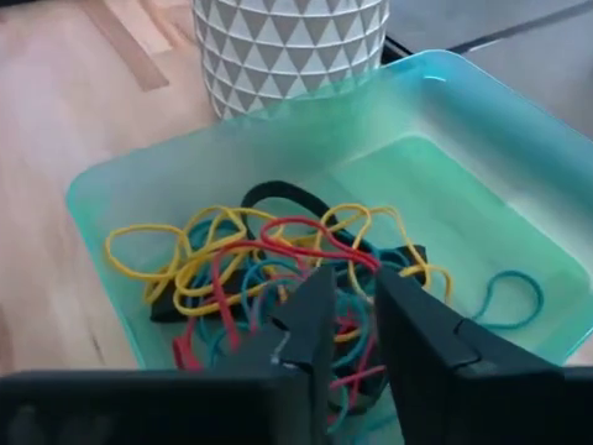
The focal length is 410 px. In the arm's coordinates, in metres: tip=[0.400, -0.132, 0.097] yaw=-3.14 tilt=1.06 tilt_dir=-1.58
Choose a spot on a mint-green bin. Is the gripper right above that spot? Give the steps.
Mint-green bin: pixel (419, 140)
Going straight down, the gripper lands at: (345, 386)
Error right in the picture ≈ 0.064 m
Error up in the picture ≈ 0.198 m
Picture right, in the arm's axes = (cos(yaw), sin(yaw)) = (cos(-3.14), sin(-3.14)) = (-1.000, -0.002)
Picture up, in the arm's axes = (-sin(yaw), cos(yaw)) = (0.002, -1.000)
Move = error right × picture right + error up × picture up = 0.064 × (-1.000, -0.002) + 0.198 × (0.002, -1.000) = (-0.064, -0.198) m
Goal = tip + move = (0.400, -0.132) + (-0.064, -0.198) = (0.336, -0.330) m
Length of the move = √((-0.064)² + (-0.198)²) = 0.208 m
Lined up (within 0.02 m)? 0.208 ≥ 0.02, so no
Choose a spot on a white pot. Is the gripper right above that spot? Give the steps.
White pot: pixel (284, 47)
Going straight down, the gripper lands at: (345, 386)
Error right in the picture ≈ -0.035 m
Error up in the picture ≈ 0.163 m
Picture right, in the arm's axes = (cos(yaw), sin(yaw)) = (cos(-3.14), sin(-3.14)) = (-1.000, -0.002)
Picture up, in the arm's axes = (-sin(yaw), cos(yaw)) = (0.002, -1.000)
Move = error right × picture right + error up × picture up = -0.035 × (-1.000, -0.002) + 0.163 × (0.002, -1.000) = (0.035, -0.163) m
Goal = tip + move = (0.400, -0.132) + (0.035, -0.163) = (0.435, -0.295) m
Length of the move = √(0.035² + (-0.163)²) = 0.167 m
Lined up (within 0.02 m)? 0.167 ≥ 0.02, so no
